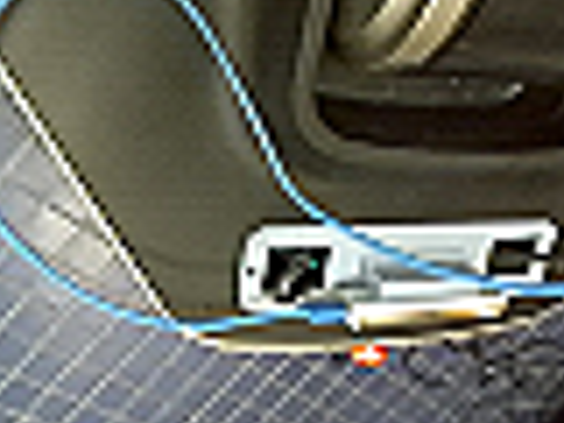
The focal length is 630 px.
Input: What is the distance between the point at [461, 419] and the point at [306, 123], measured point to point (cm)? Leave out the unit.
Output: 88.8
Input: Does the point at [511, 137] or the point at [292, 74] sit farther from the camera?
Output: point at [511, 137]
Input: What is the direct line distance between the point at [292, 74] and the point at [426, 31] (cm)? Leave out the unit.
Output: 7.3
